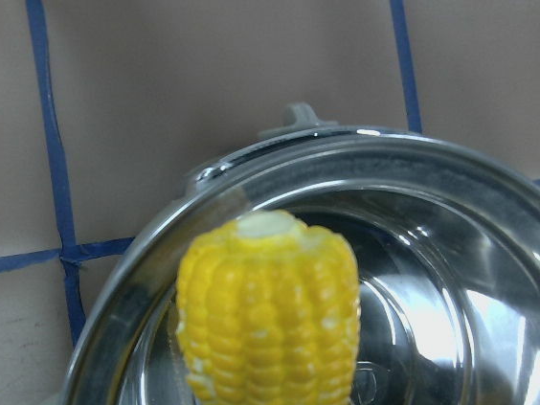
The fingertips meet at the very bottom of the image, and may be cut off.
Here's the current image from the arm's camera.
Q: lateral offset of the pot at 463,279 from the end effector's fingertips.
108 millimeters to the right
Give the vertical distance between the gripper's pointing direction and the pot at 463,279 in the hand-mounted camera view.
23 millimeters up
